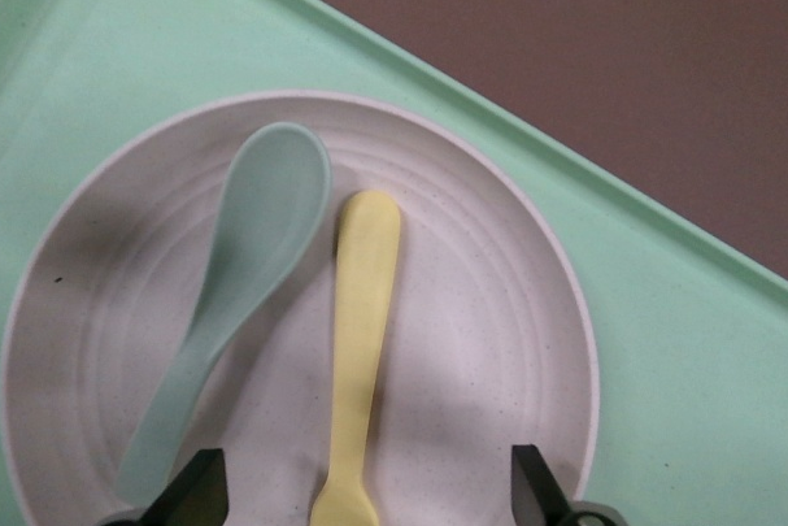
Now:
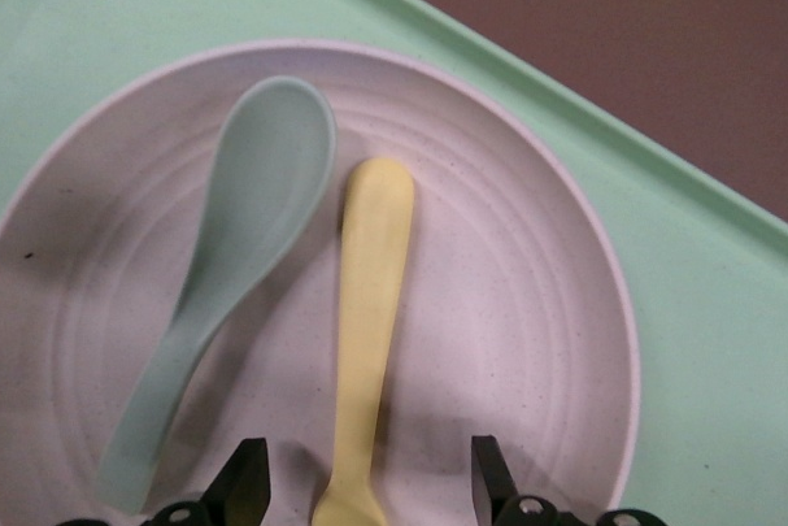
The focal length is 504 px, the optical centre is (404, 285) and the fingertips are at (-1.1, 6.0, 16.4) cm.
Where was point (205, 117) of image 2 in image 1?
[215, 155]
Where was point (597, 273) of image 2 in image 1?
[562, 293]
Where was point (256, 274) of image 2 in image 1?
[260, 295]
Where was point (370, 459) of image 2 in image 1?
[363, 460]
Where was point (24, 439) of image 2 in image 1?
[52, 443]
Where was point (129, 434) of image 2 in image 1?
[146, 439]
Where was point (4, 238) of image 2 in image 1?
[38, 264]
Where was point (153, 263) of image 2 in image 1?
[168, 284]
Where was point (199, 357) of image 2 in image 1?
[210, 370]
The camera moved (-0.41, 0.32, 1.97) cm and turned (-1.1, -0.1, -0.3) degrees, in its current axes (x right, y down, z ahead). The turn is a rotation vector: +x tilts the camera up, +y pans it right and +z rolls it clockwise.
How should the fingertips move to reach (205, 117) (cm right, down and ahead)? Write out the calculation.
Match in image 1: (215, 155)
Lens distortion: small
Corrected for the turn = (215, 155) rotated by (1.1, 0.1, 0.3) degrees = (216, 144)
Disparity in y = 144 - 117 = 27 px
Pixels from centre = 144 - 285 = -141 px
Depth = (focal length * move down - pixels from centre * move ahead) / disparity = (504 * 0.32 - (-141) * 1.97) / 27 = (161.28 - (-277.77)) / 27 = 439.05 / 27 = 16.3 cm
Right of the camera = (x - centre x) * depth / focal length = (205 - 404) * 16.3 / 504 = -6.4 cm
Down from the camera = (y - centre y) * depth / focal length = (117 - 285) * 16.3 / 504 = -5.4 cm
From the fingertips = (right, down, depth) - fingertips = (-6.4, -5.4, 16.3) - (-1.1, 6.0, 16.4) = (-5.3, -11.4, -0.1) cm
Would the fingertips close on that exact spot? no
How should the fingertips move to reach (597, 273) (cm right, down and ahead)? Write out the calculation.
Match in image 1: (562, 293)
Lens distortion: small
Corrected for the turn = (562, 293) rotated by (1.1, 0.1, 0.3) degrees = (563, 284)
Disparity in x = 563 - 597 = -34 px
Pixels from centre = 563 - 404 = 159 px
Depth = (focal length * move right - pixels from centre * move ahead) / disparity = (504 * (-0.41) - 159 * 1.97) / (-34) = (-206.64 - 313.23) / (-34) = -519.87 / (-34) = 15.3 cm
Right of the camera = (x - centre x) * depth / focal length = (597 - 404) * 15.3 / 504 = 5.9 cm
Down from the camera = (y - centre y) * depth / focal length = (273 - 285) * 15.3 / 504 = -0.4 cm
From the fingertips = (right, down, depth) - fingertips = (5.9, -0.4, 15.3) - (-1.1, 6.0, 16.4) = (7.0, -6.4, -1.1) cm
Would the fingertips close on that exact spot? no
